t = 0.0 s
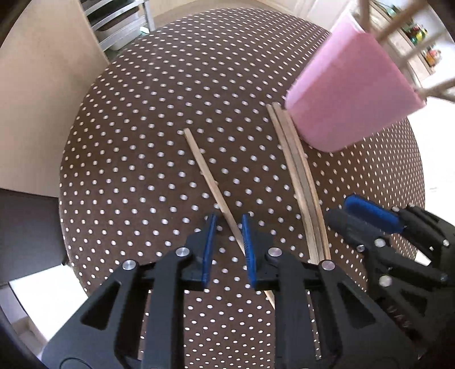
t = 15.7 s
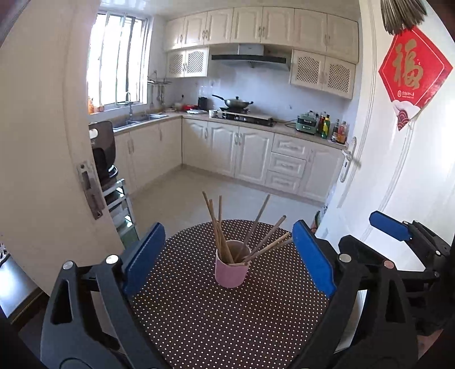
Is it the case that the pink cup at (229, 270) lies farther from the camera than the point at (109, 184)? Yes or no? no
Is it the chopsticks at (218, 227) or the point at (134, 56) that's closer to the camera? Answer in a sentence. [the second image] The chopsticks at (218, 227) sit closer.
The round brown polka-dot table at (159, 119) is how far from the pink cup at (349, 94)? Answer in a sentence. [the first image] It's about 13.8 centimeters.
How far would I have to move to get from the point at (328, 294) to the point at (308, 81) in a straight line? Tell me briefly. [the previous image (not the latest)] Approximately 11.3 centimeters.
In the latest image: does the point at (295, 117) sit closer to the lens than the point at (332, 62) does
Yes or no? no
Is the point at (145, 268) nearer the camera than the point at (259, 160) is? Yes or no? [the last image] yes
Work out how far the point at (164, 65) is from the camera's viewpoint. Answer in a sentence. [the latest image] The camera is 208.7 centimeters from the point at (164, 65).
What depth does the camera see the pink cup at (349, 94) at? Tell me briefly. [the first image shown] 7.2 centimeters from the camera.
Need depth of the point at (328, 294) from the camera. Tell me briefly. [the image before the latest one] Looks like 4.6 centimeters.
